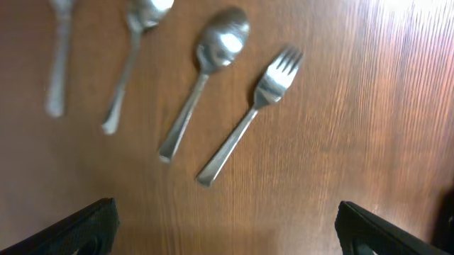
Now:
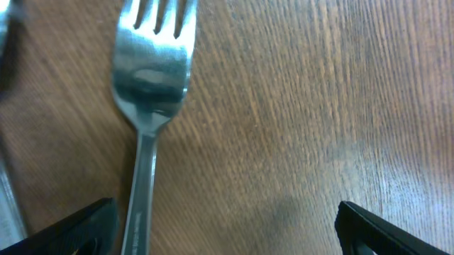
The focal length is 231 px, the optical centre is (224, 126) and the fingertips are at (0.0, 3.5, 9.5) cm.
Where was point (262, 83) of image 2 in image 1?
[306, 106]
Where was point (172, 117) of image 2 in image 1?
[268, 105]
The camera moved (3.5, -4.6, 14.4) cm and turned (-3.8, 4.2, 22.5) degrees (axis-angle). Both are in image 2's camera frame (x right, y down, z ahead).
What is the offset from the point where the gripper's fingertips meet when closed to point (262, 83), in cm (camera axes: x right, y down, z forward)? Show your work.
Same point in image 1: (306, 106)
Lens distortion: small
Without the rotation = (306, 106) rotated by (3.8, -4.2, -22.5) degrees = (272, 65)
Disparity in y = 65 - 83 = -18 px
Pixels from centre = 65 - 126 = -61 px
Depth = (focal length × move down - pixels from centre × move ahead) / disparity = (231 × (-4.6) - (-61) × 14.4) / (-18) = (-1062.6 - (-878.4)) / (-18) = -184.2 / (-18) = 10.2 cm
Right of the camera = (x - centre x) × depth / focal length = (262 - 224) × 10.2 / 231 = 1.7 cm
Down from the camera = (y - centre y) × depth / focal length = (83 - 126) × 10.2 / 231 = -1.9 cm
Offset = (right, down, depth) - fingertips = (1.7, -1.9, 10.2) - (0.0, 3.5, 9.5) = (1.7, -5.4, 0.7) cm
Is that point where the fingertips would close? no
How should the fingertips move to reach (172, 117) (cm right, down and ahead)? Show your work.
Same point in image 1: (268, 105)
Lens distortion: small
Without the rotation = (268, 105) rotated by (3.8, -4.2, -22.5) degrees = (237, 78)
Disparity in x = 237 - 172 = 65 px
Pixels from centre = 237 - 224 = 13 px
Depth = (focal length × move right - pixels from centre × move ahead) / disparity = (231 × 3.5 - 13 × 14.4) / 65 = (808.5 - 187.2) / 65 = 621.3 / 65 = 9.6 cm
Right of the camera = (x - centre x) × depth / focal length = (172 - 224) × 9.6 / 231 = -2.2 cm
Down from the camera = (y - centre y) × depth / focal length = (117 - 126) × 9.6 / 231 = -0.4 cm
Offset = (right, down, depth) - fingertips = (-2.2, -0.4, 9.6) - (0.0, 3.5, 9.5) = (-2.2, -3.9, 0.1) cm
Is that point where the fingertips would close? no
